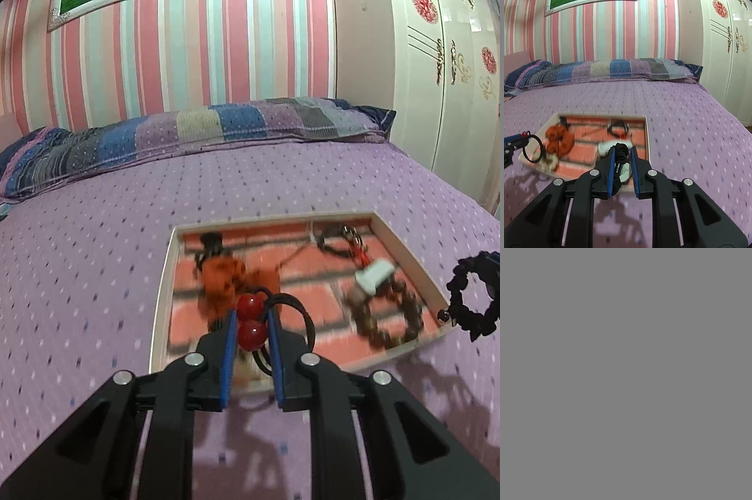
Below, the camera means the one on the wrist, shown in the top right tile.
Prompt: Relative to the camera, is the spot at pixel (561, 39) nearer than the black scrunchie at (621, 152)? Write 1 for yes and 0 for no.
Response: 0

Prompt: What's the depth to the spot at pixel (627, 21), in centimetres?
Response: 104.3 cm

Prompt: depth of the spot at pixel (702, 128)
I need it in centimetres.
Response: 36.5 cm

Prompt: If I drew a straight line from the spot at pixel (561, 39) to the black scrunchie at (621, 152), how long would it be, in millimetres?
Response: 1811 mm

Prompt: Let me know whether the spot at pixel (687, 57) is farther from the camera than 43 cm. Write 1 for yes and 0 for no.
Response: 1

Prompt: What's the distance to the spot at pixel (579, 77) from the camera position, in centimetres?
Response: 84.6 cm

